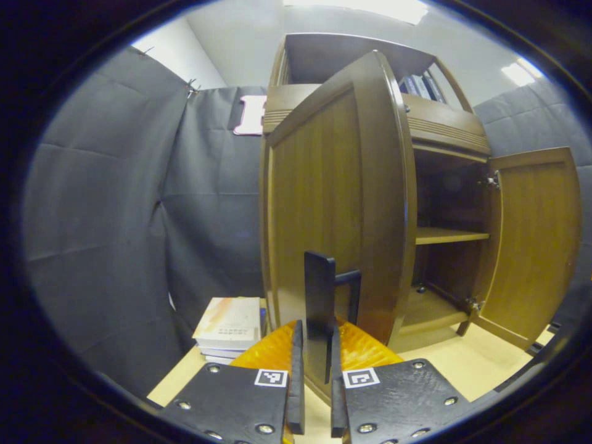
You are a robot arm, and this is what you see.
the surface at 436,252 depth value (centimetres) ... 38.9
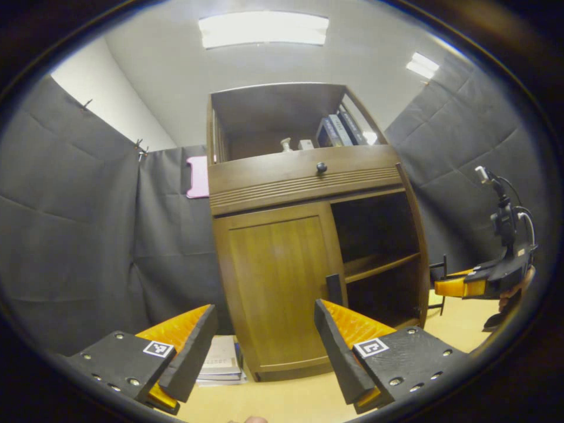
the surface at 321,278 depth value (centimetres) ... 26.1
